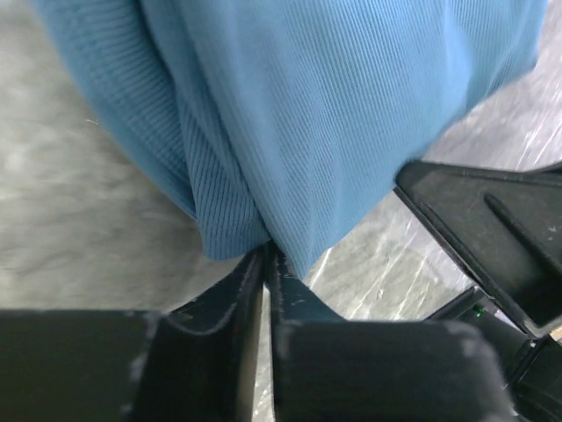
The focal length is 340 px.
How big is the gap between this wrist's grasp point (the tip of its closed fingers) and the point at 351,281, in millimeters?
102

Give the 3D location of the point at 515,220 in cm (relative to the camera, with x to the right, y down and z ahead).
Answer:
(9.5, 0.3, 13.7)

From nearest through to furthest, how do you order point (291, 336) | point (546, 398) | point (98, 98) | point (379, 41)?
point (291, 336) < point (98, 98) < point (379, 41) < point (546, 398)

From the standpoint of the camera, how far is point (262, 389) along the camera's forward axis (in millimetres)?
218

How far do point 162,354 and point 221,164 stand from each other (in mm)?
84

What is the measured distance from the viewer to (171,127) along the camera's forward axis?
0.113 metres

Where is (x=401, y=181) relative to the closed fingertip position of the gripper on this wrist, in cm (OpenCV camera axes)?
(6.0, -3.2, 0.2)

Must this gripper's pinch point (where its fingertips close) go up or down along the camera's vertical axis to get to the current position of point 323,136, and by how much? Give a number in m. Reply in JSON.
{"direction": "up", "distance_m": 0.045}

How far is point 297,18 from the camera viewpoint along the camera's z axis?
107 mm

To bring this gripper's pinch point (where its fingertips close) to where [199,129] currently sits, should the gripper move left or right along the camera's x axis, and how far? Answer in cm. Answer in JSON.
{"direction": "left", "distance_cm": 2.0}

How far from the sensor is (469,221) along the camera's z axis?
0.467 ft

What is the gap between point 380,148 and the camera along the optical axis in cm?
13.8

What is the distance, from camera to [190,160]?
11.6 cm

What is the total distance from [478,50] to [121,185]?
16.3 cm

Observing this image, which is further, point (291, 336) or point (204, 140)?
point (204, 140)

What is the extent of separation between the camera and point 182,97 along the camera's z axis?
11.0 cm

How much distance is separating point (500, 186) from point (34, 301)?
180mm

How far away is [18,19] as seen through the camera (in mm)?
86

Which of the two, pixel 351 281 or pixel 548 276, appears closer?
pixel 548 276

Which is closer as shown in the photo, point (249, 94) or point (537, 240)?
point (249, 94)

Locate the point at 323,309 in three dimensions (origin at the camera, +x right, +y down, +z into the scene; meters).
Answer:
(0.011, 0.023, 0.084)

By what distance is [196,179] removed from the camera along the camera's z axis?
11.7 cm

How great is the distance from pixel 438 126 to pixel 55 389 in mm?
166

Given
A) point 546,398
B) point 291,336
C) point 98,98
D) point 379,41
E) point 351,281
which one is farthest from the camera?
point 546,398

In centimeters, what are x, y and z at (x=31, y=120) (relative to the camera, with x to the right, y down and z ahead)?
(-7.0, -2.6, 9.5)

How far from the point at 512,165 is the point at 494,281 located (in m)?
0.239
